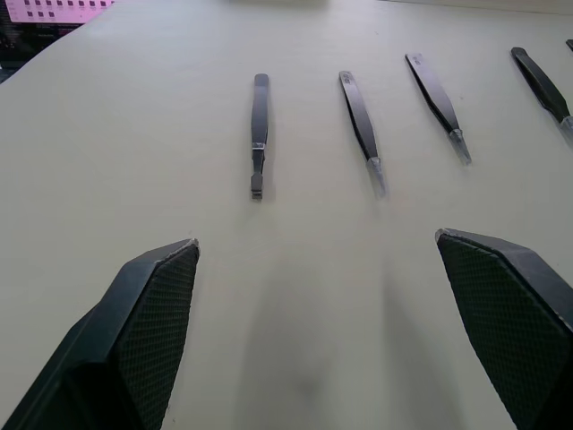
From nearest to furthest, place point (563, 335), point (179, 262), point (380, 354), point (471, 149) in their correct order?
point (563, 335) → point (179, 262) → point (380, 354) → point (471, 149)

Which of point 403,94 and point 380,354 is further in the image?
point 403,94

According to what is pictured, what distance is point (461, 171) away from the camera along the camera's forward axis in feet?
0.566

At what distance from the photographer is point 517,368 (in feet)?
0.221

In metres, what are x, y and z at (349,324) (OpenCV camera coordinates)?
(0.022, 0.038, 0.122)

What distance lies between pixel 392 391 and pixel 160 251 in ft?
0.265

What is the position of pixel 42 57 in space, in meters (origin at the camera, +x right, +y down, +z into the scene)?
(-0.161, -0.103, 0.229)

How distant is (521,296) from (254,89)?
0.183 m

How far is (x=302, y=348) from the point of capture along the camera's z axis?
117mm

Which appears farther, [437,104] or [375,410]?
[437,104]

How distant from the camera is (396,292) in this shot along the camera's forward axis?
12.8cm

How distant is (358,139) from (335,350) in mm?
113

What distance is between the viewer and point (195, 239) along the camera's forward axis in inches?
3.93

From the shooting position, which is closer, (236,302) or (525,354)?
(525,354)

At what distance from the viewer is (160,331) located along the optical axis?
0.072 m

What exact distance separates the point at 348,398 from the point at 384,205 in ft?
0.270

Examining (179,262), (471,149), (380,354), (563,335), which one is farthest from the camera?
(471,149)

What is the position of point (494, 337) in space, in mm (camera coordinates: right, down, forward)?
(45, 26, 74)

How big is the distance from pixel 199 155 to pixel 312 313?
0.321 feet

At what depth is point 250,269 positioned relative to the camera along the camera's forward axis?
5.27 inches

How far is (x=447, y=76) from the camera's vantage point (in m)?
0.229

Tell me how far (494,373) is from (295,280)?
72 mm

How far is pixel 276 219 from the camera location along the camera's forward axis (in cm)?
15.2
